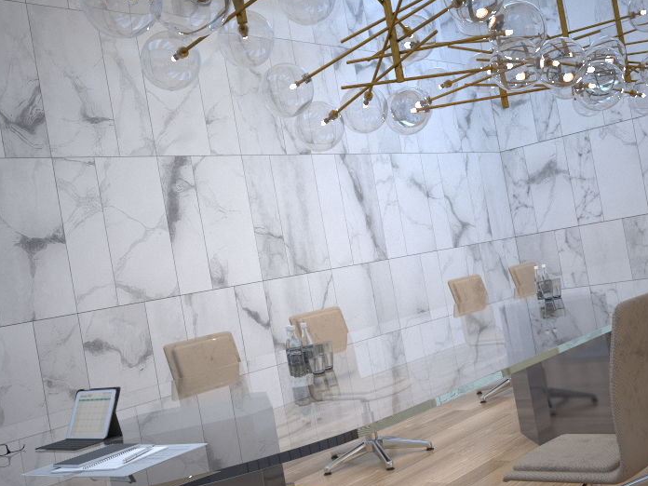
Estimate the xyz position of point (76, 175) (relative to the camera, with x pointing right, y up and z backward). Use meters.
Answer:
(-1.99, 0.55, -6.82)

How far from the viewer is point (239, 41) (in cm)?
401

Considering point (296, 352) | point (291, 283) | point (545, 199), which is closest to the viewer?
point (296, 352)

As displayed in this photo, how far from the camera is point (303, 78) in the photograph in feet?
13.9

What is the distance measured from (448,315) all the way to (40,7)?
13.7ft

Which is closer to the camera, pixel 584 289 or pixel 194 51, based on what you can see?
pixel 194 51

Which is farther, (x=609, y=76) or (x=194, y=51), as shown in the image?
(x=609, y=76)

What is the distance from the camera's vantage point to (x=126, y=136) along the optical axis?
722 centimetres

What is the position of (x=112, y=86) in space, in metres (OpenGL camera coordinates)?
(-1.81, 1.34, -7.20)

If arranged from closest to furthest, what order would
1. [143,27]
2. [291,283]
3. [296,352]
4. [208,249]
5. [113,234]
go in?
[143,27], [296,352], [113,234], [208,249], [291,283]

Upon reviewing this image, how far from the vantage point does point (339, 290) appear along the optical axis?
890 cm

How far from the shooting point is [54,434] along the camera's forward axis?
120 inches

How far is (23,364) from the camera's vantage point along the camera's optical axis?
6.27m

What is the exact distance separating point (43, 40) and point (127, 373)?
109 inches

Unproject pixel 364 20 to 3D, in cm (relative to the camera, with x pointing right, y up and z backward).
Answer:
(49, 268, -993)

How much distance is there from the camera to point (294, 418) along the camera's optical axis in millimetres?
2456

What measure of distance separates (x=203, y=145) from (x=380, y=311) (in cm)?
287

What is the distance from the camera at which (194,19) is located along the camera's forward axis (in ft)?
9.21

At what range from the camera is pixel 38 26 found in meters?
6.78

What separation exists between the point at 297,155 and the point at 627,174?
464 cm

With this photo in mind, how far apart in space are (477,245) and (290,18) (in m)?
7.40

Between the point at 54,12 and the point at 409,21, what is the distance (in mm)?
3485

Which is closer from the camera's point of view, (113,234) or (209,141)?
(113,234)
